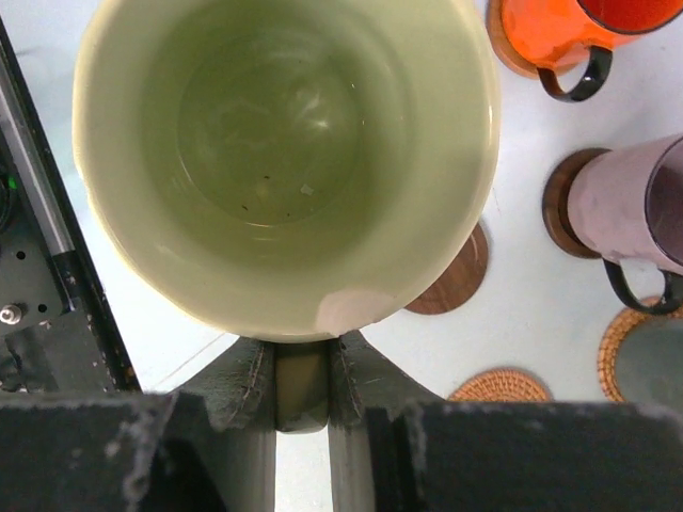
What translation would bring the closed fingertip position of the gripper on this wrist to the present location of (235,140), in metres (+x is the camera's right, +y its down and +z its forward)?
(-0.025, -0.058, 0.008)

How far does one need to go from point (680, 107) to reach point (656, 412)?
462mm

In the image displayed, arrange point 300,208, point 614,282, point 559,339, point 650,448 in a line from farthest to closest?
point 559,339
point 614,282
point 300,208
point 650,448

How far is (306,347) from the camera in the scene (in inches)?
4.40

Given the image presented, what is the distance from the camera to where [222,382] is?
0.265 feet

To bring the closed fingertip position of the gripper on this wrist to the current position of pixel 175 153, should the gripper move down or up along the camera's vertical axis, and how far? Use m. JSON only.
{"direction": "up", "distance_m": 0.049}

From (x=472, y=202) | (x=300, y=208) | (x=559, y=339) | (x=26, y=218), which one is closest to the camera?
(x=472, y=202)

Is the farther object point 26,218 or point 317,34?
point 26,218

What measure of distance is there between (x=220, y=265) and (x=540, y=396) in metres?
0.356

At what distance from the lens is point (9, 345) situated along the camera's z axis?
31.3 centimetres

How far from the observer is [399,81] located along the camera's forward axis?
4.97 inches

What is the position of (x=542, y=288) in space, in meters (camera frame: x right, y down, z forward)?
(0.164, 0.027, 0.390)

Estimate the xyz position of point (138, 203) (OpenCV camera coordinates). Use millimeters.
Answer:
(-48, -12, 105)

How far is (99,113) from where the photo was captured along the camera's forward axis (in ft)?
0.311

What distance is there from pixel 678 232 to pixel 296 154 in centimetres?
29.8

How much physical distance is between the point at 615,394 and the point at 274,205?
375 mm

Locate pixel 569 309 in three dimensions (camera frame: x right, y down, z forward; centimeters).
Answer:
(18.8, 4.5, 39.5)

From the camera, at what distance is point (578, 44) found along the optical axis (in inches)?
12.14

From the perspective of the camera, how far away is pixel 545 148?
379 millimetres

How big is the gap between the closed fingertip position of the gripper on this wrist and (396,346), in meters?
0.236

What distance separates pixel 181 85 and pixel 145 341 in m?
0.256

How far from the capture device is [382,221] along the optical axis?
12.7 centimetres

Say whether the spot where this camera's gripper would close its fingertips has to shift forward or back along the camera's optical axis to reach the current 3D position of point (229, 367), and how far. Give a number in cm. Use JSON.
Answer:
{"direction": "back", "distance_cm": 6.0}

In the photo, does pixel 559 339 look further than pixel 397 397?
Yes

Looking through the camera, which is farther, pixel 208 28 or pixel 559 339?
pixel 559 339

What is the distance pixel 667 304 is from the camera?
0.315 metres
